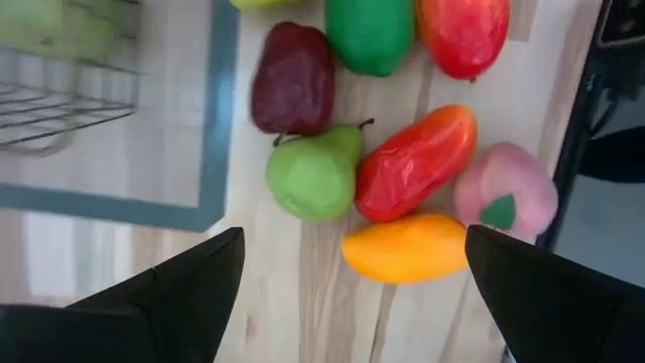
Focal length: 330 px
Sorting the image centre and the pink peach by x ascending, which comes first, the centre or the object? The centre.
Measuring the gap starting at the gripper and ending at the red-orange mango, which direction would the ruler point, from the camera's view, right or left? Right.
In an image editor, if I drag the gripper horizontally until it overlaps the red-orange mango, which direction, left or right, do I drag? Right.
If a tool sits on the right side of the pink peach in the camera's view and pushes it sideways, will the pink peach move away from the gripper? No.
